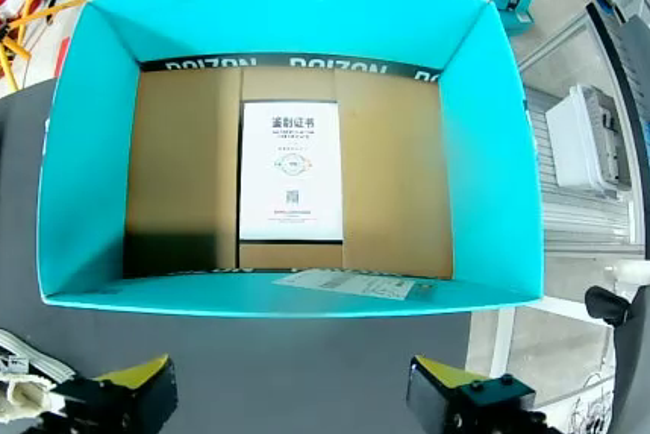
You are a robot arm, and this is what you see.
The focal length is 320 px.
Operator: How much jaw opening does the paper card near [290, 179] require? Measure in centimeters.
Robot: 11.0 centimeters.
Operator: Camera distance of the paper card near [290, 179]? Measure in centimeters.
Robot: 34.7 centimeters.
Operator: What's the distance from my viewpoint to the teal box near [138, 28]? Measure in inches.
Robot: 9.7 inches.
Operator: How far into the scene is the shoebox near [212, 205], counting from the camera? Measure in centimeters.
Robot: 34.6 centimeters.
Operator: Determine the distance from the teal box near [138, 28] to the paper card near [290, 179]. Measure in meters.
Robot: 0.247 meters.
